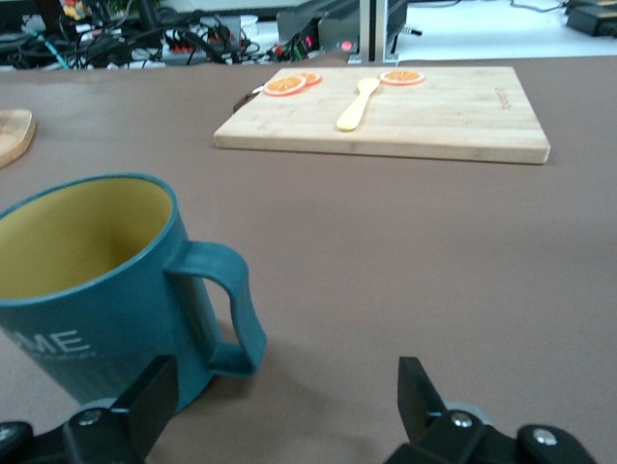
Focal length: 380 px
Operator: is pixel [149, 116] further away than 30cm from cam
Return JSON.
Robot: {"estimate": true}
